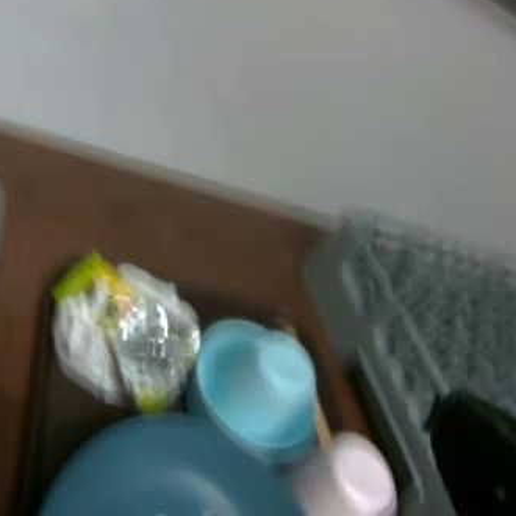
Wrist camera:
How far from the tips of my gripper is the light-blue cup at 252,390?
32.4 centimeters
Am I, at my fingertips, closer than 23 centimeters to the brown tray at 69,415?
nope
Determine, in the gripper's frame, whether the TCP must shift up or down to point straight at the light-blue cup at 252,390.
down
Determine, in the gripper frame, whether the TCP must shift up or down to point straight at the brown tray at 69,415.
down
